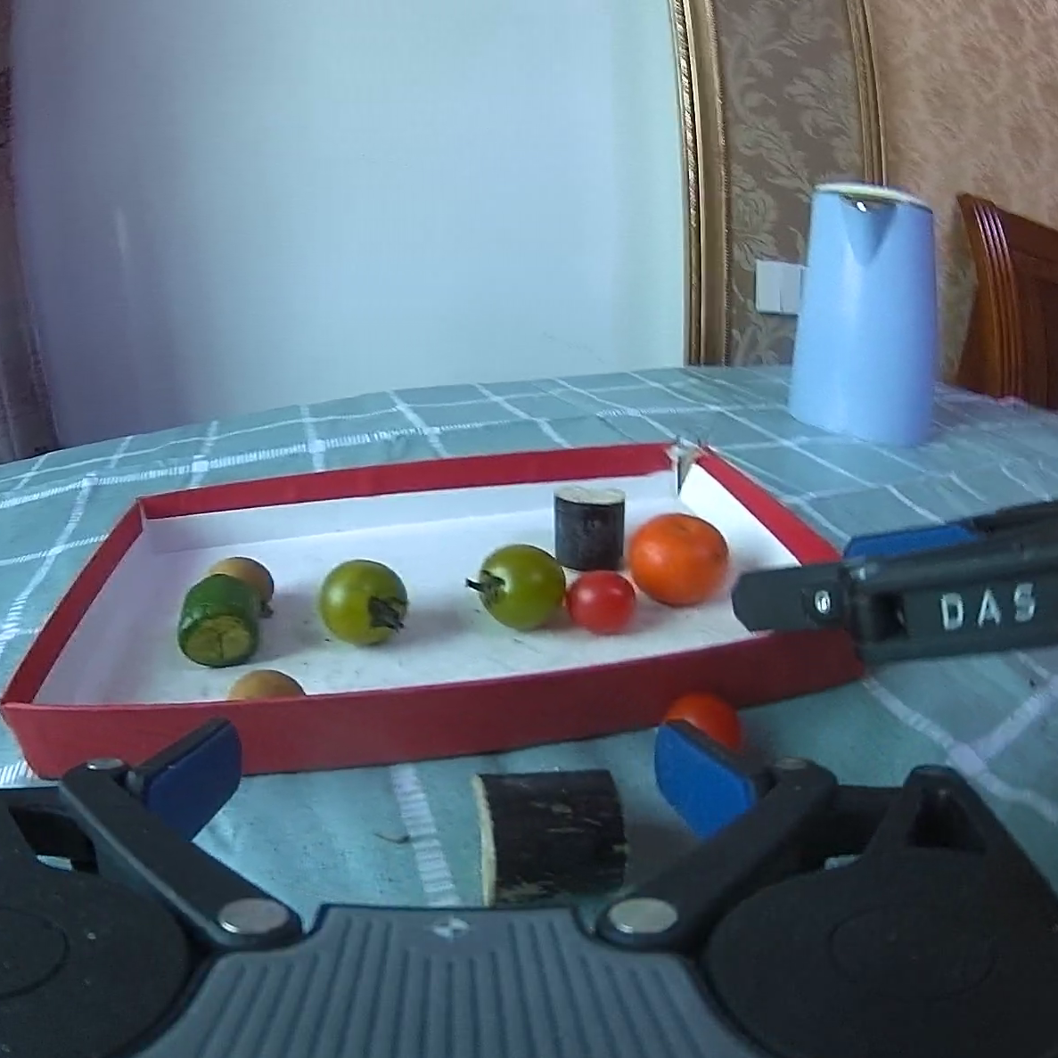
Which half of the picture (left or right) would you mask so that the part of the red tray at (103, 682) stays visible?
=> Right.
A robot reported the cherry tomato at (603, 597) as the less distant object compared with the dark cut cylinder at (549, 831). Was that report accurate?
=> No.
